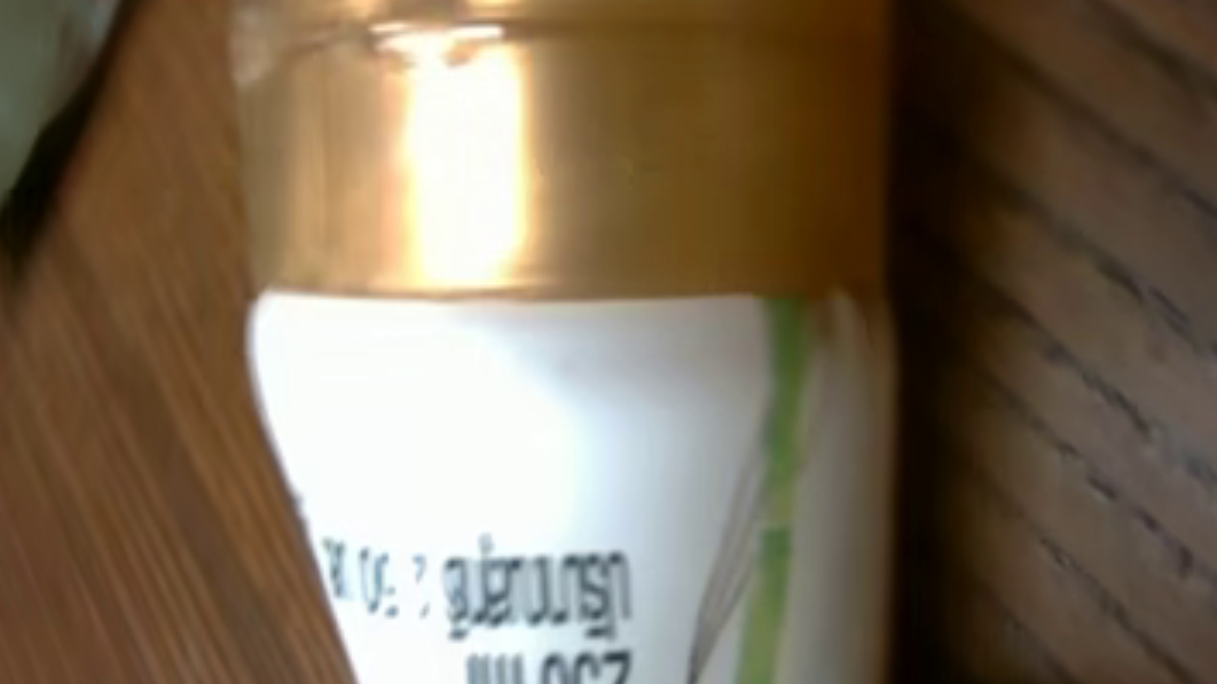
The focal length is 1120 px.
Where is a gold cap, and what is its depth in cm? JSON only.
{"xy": [555, 46], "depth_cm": 6.5}
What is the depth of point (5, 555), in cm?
19.9
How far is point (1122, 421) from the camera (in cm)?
8.8
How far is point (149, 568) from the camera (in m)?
0.171
